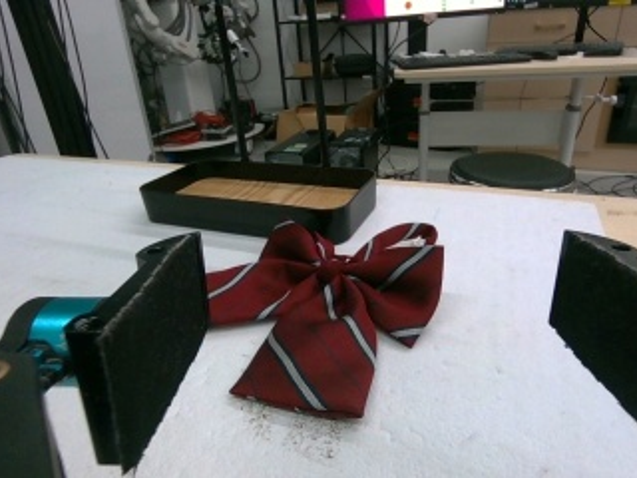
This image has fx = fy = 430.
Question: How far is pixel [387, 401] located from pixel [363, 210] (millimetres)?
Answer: About 188 mm.

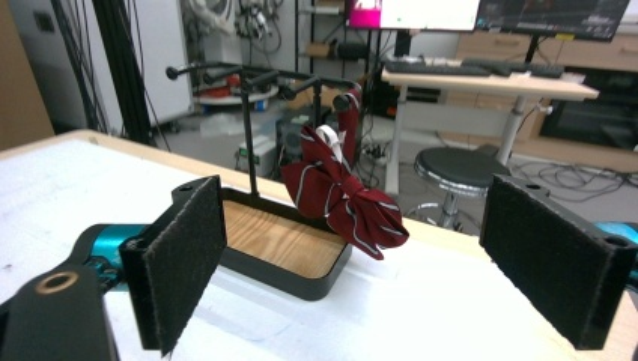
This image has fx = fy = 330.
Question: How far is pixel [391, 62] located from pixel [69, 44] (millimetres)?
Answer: About 1278 mm.

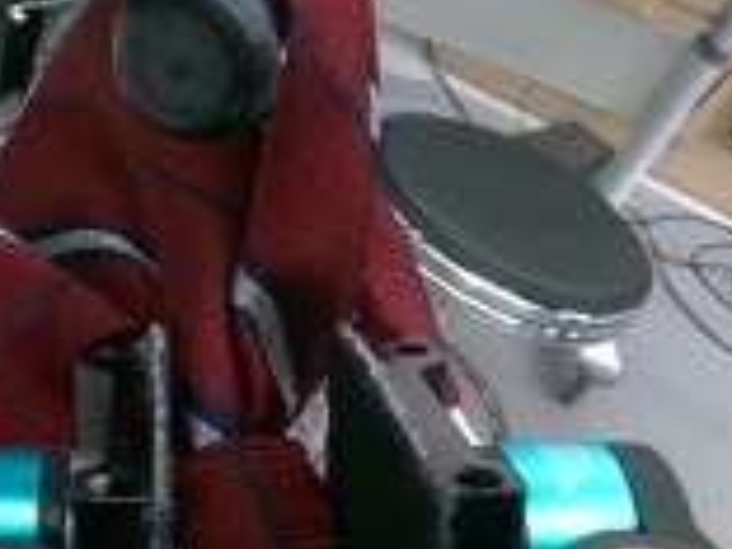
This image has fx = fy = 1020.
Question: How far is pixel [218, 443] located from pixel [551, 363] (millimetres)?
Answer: About 1656 mm.

